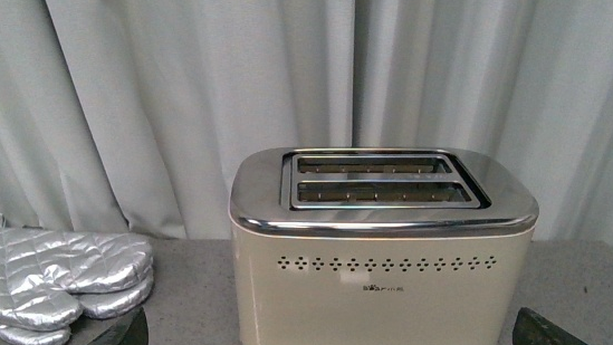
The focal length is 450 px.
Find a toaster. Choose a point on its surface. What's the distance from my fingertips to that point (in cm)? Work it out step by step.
Where the fingertips would meet: pixel (320, 319), depth ~ 10.0 cm
Toaster: pixel (380, 258), depth ~ 33.6 cm
Forward = object depth - fingertip depth = 33.6 - 10.0 = 23.6 cm
Right of the fingertips ~ 6.4 cm
Down from the fingertips ~ 0.7 cm
Straight-line distance = sqrt(forward**2 + right**2 + down**2) = sqrt(23.6**2 + 6.4**2 + 0.7**2) = 24.5 cm
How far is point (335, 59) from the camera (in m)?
0.508
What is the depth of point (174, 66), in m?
0.541
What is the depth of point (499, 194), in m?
0.359
